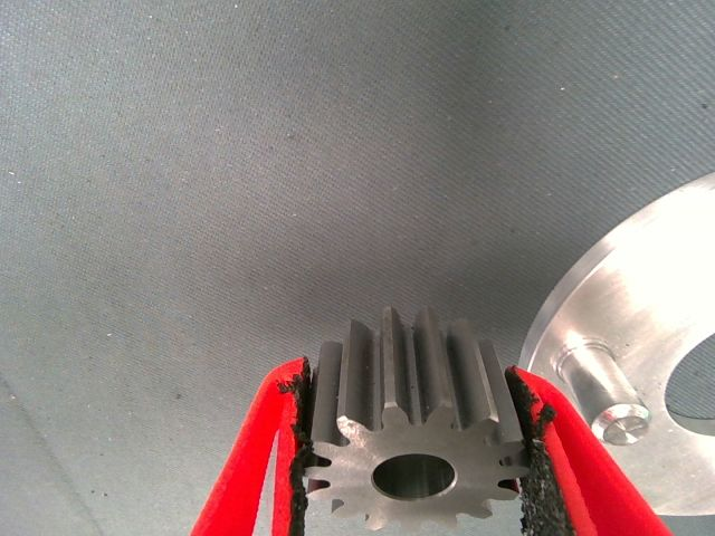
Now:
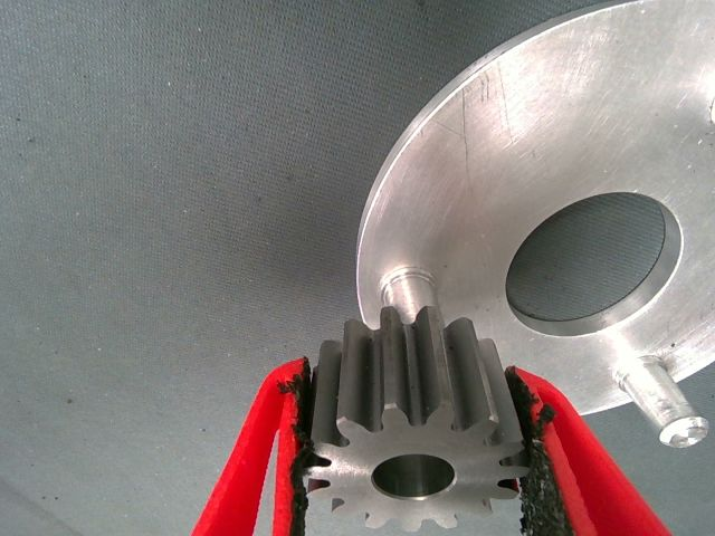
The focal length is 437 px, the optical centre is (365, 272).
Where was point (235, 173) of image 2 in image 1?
[464, 212]
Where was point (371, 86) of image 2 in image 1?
[626, 166]
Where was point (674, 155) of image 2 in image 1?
out of view
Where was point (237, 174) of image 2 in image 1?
[466, 214]
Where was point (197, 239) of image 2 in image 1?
[395, 265]
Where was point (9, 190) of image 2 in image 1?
[237, 175]
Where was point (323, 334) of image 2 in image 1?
hidden
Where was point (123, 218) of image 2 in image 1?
[334, 228]
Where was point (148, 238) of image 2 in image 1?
[347, 253]
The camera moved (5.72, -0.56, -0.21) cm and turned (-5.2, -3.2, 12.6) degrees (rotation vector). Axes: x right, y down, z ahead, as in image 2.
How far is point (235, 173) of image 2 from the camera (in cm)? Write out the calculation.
Same point in image 1: (464, 212)
Lens distortion: small
Corrected for the turn = (464, 212) rotated by (5.2, 3.2, -12.6) degrees = (471, 146)
Disparity in x = 471 - 235 = 236 px
Pixels from centre = 471 - 365 = 106 px
Depth = (focal length * move right - pixels from centre * move ahead) / disparity = (437 * 5.72 - 106 * (-0.21)) / 236 = (2499.64 - (-22.26)) / 236 = 2521.9 / 236 = 10.7 cm
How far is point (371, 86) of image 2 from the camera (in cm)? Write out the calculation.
Same point in image 1: (626, 166)
Lens distortion: small
Corrected for the turn = (626, 166) rotated by (5.2, 3.2, -12.6) degrees = (633, 57)
Disparity in x = 633 - 371 = 262 px
Pixels from centre = 633 - 365 = 268 px
Depth = (focal length * move right - pixels from centre * move ahead) / disparity = (437 * 5.72 - 268 * (-0.21)) / 262 = (2499.64 - (-56.28)) / 262 = 2555.92 / 262 = 9.8 cm
